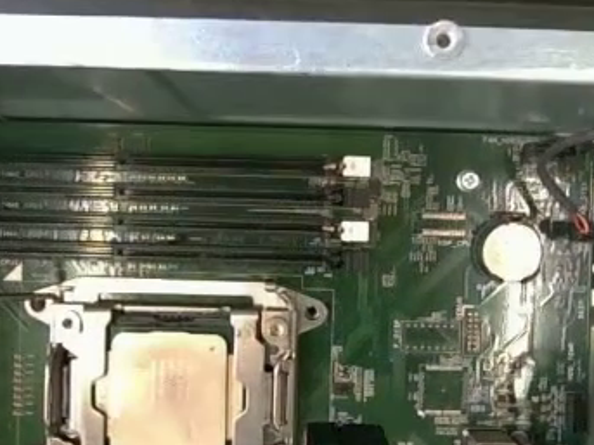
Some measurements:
Find the distance between the cpu at (165, 383) and the camera.
23.1 cm
What is the distance between the camera and the surface at (518, 248)?
23.3 cm
depth from camera for the surface at (118, 444)
23.3 cm
Depth reading at the surface at (451, 316)?
23.9 cm
Is the gap between the camera and the surface at (245, 305) smaller than 39 cm?
yes
How far does the surface at (236, 149) lie from the point of view of this shot?
23.5 cm
So how far away from us is the surface at (277, 416) in this picture?
23.3 cm
What's the depth of the surface at (487, 123) in this frame?
21.6 cm
